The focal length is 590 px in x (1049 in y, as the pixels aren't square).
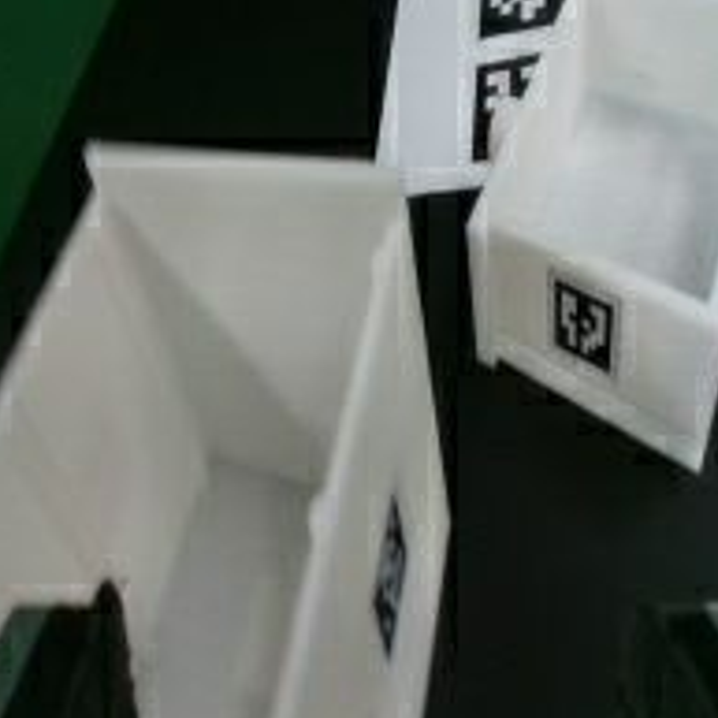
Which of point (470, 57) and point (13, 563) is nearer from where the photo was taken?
point (13, 563)

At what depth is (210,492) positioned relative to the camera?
0.840 ft

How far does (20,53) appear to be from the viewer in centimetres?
39.9

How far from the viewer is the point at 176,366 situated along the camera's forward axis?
236 mm

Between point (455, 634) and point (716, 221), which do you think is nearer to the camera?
point (455, 634)

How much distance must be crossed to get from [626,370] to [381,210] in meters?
0.10

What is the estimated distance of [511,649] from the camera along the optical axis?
201 millimetres

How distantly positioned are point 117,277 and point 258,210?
0.212ft

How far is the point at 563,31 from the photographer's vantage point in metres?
0.25

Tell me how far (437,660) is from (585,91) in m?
0.17

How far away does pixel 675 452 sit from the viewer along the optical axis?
21.1 cm

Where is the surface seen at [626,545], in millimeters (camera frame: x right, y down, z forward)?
(92, 36, 205)

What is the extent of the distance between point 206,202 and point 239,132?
7.37 inches

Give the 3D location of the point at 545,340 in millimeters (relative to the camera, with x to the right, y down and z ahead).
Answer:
(71, -4, 227)

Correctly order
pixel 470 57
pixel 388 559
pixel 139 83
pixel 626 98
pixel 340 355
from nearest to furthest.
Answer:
1. pixel 388 559
2. pixel 340 355
3. pixel 626 98
4. pixel 470 57
5. pixel 139 83

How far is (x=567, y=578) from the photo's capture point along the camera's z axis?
20.5 centimetres

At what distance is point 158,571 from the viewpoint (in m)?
0.24

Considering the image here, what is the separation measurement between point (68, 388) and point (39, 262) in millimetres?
203

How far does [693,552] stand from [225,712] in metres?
0.17

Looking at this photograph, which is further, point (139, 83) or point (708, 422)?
point (139, 83)

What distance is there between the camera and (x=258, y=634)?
0.23m

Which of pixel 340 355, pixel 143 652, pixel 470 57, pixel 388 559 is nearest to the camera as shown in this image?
pixel 388 559

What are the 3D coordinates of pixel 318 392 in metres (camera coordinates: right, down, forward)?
(-0.015, 0.007, 0.213)
